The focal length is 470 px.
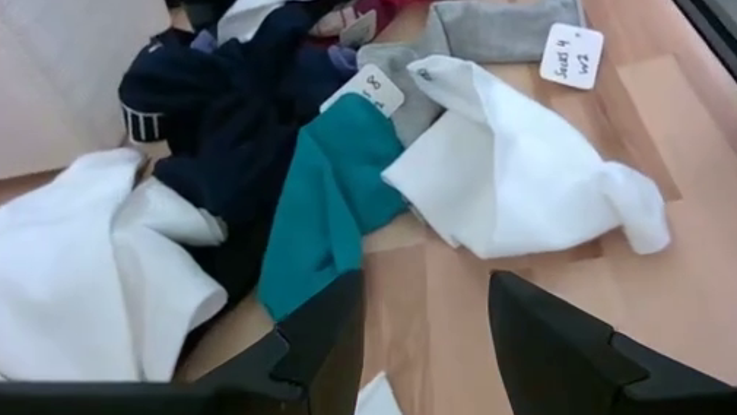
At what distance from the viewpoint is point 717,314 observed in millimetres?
188

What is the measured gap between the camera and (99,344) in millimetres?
226

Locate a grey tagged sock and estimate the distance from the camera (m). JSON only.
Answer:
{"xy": [499, 28], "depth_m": 0.329}

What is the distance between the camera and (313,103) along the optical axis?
31.0cm

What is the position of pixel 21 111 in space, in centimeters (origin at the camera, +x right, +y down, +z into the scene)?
(-26.7, -7.3, 37.1)

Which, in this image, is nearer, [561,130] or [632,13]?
[561,130]

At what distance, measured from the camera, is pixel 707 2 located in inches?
12.14

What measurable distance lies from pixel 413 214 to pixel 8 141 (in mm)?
347

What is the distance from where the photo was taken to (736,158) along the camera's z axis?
0.229 m

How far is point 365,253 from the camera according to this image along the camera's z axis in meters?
0.267

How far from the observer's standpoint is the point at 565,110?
288 millimetres

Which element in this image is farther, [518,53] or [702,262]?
[518,53]

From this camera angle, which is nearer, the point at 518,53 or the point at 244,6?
the point at 518,53

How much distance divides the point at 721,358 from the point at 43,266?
31.0 centimetres

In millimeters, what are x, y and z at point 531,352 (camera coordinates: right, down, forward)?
(28, 25, 80)

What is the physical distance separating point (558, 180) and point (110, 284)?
221 millimetres

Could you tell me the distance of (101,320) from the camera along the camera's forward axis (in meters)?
0.228

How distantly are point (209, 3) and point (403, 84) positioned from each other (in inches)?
7.10
